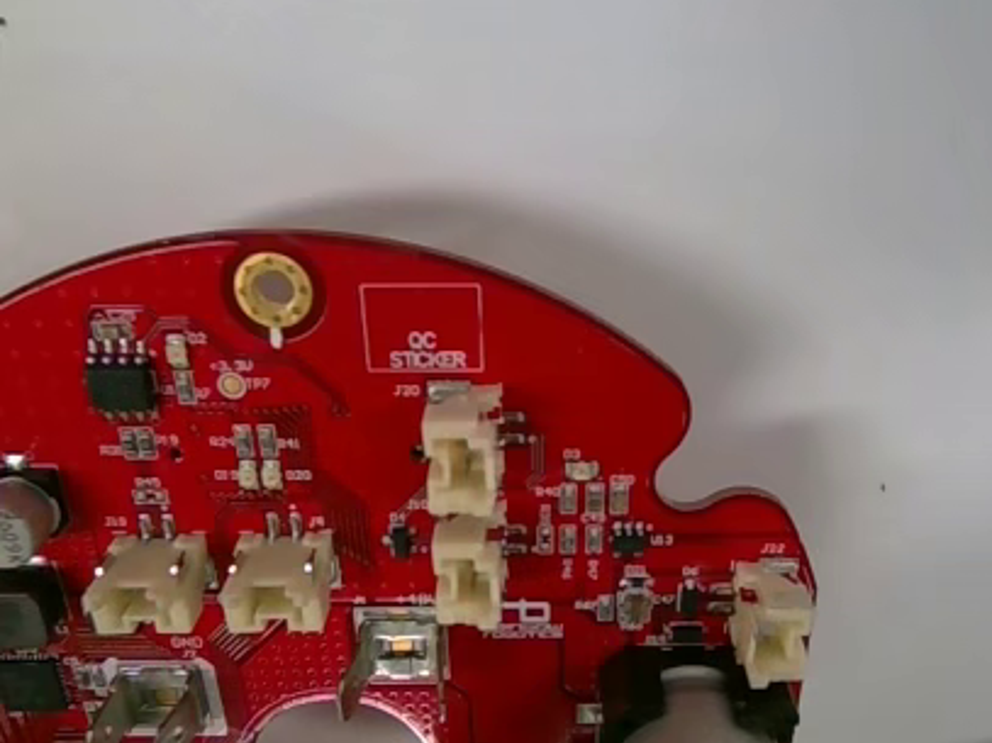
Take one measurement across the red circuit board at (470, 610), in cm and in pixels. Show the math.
Physical span ≈ 6.5 cm
Endpoints: (67, 610), (727, 610)
Span in the image = 727 − 67 = 660 px
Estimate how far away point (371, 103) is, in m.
0.082
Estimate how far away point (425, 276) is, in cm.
7.7
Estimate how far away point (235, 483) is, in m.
0.087
